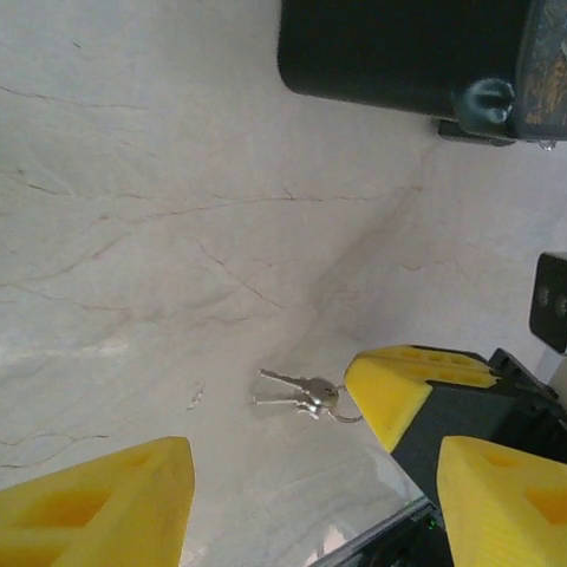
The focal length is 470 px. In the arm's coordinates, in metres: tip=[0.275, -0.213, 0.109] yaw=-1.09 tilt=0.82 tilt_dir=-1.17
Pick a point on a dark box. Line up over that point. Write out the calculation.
Dark box: at (402, 53)
Where the gripper would land: (103, 300)
Offset right in the image ~ 0.071 m
Offset up in the image ~ 0.069 m
Image right, in the arm's axes = (cos(yaw), sin(yaw)) = (cos(-1.09), sin(-1.09)) = (0.462, -0.887)
Image up, in the arm's axes = (-sin(yaw), cos(yaw)) = (0.887, 0.462)
Move = offset right * image right + offset up * image up = 0.071 * (0.462, -0.887) + 0.069 * (0.887, 0.462) = (0.094, -0.031) m
Target = tip + move = (0.275, -0.213) + (0.094, -0.031) = (0.369, -0.244) m
Length of the move = sqrt(0.094**2 + (-0.031)**2) = 0.099 m
Lined up to begin with (within 0.02 m)? 0.099 >= 0.02, so no
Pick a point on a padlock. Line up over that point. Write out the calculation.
Padlock: at (484, 103)
Where the gripper would land: (103, 300)
Offset right in the image ~ 0.070 m
Offset up in the image ~ 0.059 m
Image right, in the arm's axes = (cos(yaw), sin(yaw)) = (cos(-1.09), sin(-1.09)) = (0.462, -0.887)
Image up, in the arm's axes = (-sin(yaw), cos(yaw)) = (0.887, 0.462)
Move = offset right * image right + offset up * image up = 0.070 * (0.462, -0.887) + 0.059 * (0.887, 0.462) = (0.085, -0.035) m
Target = tip + move = (0.275, -0.213) + (0.085, -0.035) = (0.360, -0.248) m
Length of the move = sqrt(0.085**2 + (-0.035)**2) = 0.092 m
Lined up to begin with (within 0.02 m)? 0.092 >= 0.02, so no
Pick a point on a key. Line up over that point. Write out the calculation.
Key: at (318, 392)
Where the gripper would land: (103, 300)
Offset right in the image ~ 0.095 m
Offset up in the image ~ -0.099 m
Image right, in the arm's axes = (cos(yaw), sin(yaw)) = (cos(-1.09), sin(-1.09)) = (0.462, -0.887)
Image up, in the arm's axes = (-sin(yaw), cos(yaw)) = (0.887, 0.462)
Move = offset right * image right + offset up * image up = 0.095 * (0.462, -0.887) + (-0.099) * (0.887, 0.462) = (-0.044, -0.130) m
Target = tip + move = (0.275, -0.213) + (-0.044, -0.130) = (0.231, -0.343) m
Length of the move = sqrt((-0.044)**2 + (-0.130)**2) = 0.137 m
Lined up to begin with (within 0.02 m)? 0.137 >= 0.02, so no
